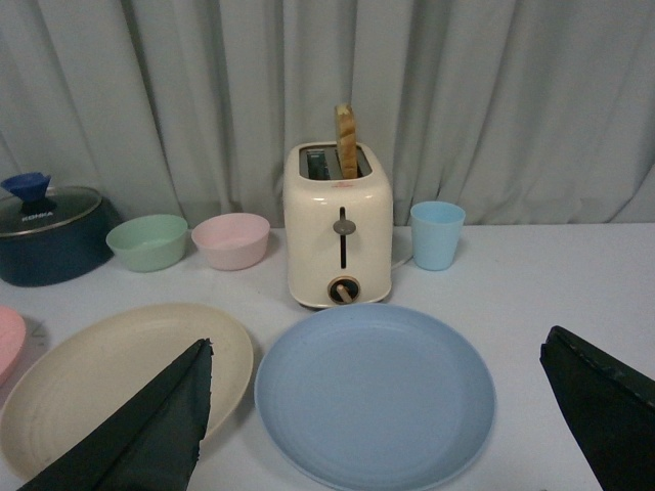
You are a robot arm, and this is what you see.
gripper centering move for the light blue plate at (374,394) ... Right: 37 millimetres / down: 254 millimetres
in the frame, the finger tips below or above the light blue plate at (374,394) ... Above
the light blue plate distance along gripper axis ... 201 millimetres
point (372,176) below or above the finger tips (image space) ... Above
